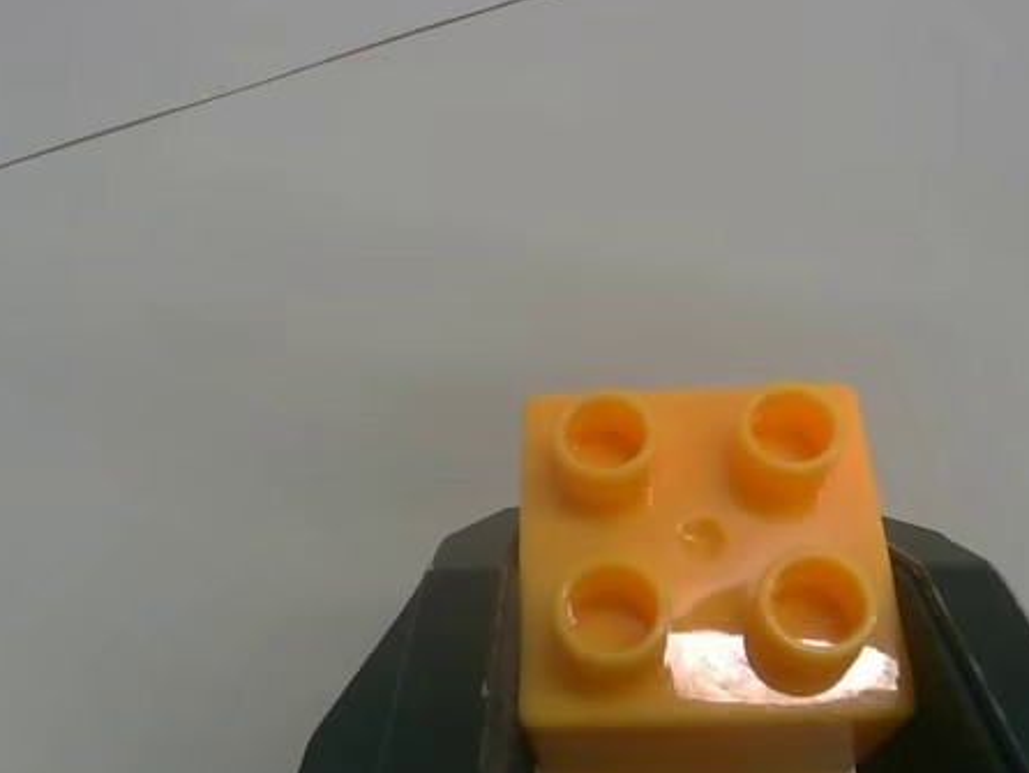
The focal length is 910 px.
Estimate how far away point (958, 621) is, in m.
0.070
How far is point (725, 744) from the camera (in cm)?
7.7
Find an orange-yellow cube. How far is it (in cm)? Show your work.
Pixel: (711, 647)
Edges: (523, 601), (894, 589)
Size in the image = sqrt((894 - 523)^2 + (601 - 589)^2) = 371 px
Real size ≈ 3.1 cm
Distance from the camera = focal length * real size / size in the image = 910 * 3.1 / 371 = 7.6 cm
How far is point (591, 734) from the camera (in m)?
0.073
